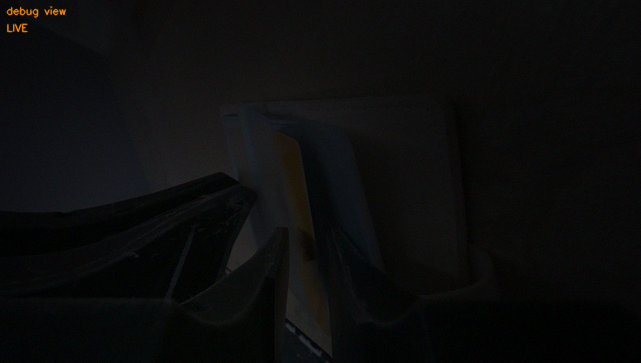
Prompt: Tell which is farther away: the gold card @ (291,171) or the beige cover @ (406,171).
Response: The gold card

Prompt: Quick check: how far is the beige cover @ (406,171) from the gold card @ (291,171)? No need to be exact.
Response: Approximately 47 mm

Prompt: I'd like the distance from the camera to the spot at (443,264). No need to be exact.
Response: Approximately 108 mm

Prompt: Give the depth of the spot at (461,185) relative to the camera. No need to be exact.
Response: Approximately 99 mm

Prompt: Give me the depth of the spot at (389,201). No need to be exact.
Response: Approximately 121 mm

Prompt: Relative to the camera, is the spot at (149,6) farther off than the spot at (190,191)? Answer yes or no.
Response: Yes

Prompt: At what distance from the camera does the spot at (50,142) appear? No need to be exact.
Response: Approximately 631 mm

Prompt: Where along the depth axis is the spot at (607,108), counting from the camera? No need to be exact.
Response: Approximately 67 mm

